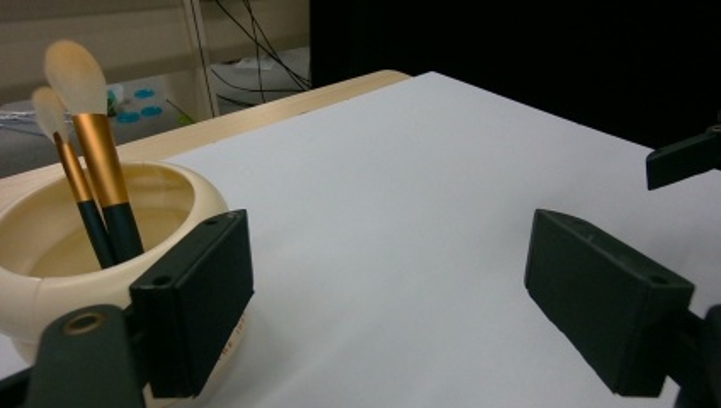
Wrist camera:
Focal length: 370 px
I'd like the distance from the camera to the shorter brush at 73,182. Use cm. Answer: 17.9 cm.
depth from camera for the taller brush at 94,145
Use cm. Answer: 17.8 cm.
Tell me how far into the scene the spot at pixel 470,262 sits, measured from the camera. Use cm. Answer: 29.2 cm.
